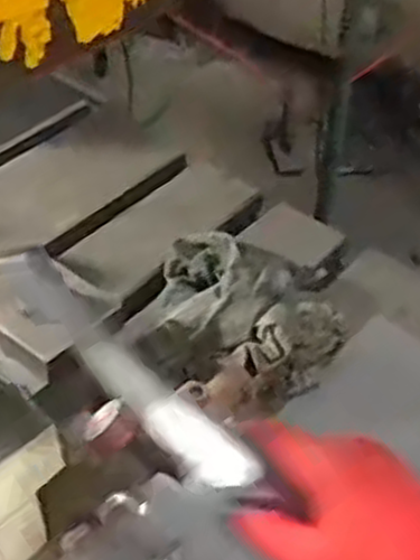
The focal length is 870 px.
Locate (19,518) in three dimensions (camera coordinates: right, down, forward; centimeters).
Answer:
(-11.8, 14.9, 54.8)

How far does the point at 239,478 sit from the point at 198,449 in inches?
0.96

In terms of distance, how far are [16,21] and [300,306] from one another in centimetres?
53.0

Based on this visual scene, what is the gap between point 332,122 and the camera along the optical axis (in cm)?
191.3

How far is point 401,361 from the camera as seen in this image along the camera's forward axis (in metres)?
0.78

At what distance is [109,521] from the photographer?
0.55 meters

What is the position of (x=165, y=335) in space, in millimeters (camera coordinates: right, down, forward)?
(-38, 48, 749)

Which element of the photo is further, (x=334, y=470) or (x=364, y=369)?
(x=364, y=369)

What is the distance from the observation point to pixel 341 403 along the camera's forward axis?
0.82m

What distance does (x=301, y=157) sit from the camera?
2.41m

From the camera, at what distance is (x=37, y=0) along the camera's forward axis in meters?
0.23

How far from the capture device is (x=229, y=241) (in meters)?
0.79

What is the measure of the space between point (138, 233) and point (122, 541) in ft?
1.40

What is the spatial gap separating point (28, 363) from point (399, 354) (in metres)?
0.33

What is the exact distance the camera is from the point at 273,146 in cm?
249.0

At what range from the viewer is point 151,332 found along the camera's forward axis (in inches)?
29.60

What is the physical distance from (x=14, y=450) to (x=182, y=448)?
0.15m

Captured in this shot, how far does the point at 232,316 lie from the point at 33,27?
1.631 feet

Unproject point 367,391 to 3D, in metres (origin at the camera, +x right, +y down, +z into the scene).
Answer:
(0.147, 0.104, 0.803)
